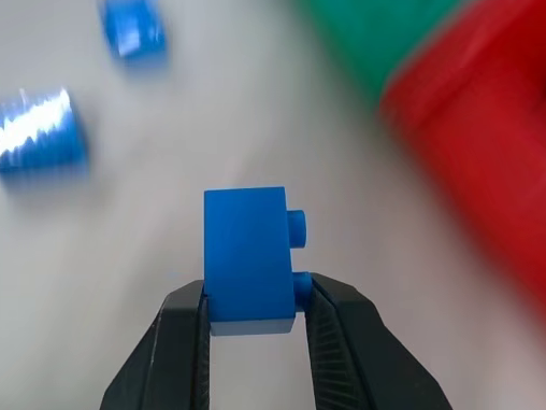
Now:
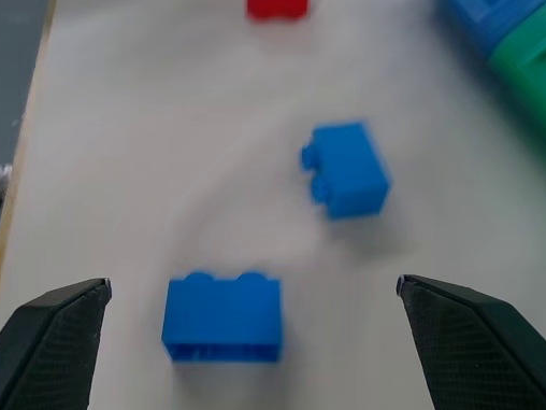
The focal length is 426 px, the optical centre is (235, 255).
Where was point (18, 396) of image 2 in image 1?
on the gripper
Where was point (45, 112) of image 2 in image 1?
out of view
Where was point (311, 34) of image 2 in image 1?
out of view
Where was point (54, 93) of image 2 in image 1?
out of view
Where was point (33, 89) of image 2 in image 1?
out of view
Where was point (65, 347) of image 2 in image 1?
on the gripper
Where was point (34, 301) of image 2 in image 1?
on the gripper
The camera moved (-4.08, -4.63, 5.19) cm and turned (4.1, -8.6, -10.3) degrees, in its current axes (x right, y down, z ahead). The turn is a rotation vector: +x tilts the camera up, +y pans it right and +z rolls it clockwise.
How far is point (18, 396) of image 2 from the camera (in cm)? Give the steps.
Same point in image 1: it moves with the camera, so can't triangulate
Depth: about 5.9 cm
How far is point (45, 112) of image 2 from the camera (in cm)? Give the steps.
Same point in image 1: out of view, so can't triangulate
Depth: about 19.4 cm
